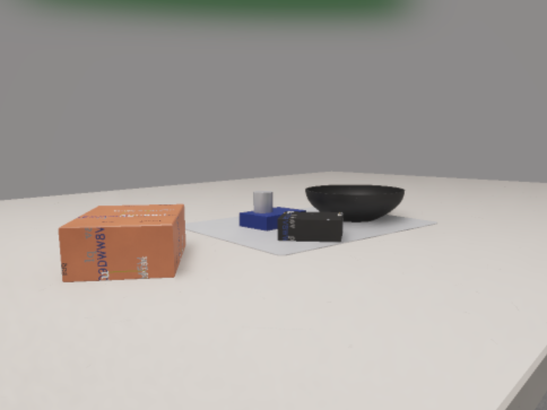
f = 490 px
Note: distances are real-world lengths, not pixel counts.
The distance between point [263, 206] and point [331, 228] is 0.12 m.
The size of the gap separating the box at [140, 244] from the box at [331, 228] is 0.10 m.
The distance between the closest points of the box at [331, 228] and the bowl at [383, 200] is 0.04 m.
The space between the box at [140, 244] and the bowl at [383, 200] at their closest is 0.19 m.
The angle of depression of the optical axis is 8°.
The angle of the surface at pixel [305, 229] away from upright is 0°.
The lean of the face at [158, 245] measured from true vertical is 0°.
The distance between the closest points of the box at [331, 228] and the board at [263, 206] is 0.02 m.
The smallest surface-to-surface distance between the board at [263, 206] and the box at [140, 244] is 0.11 m.
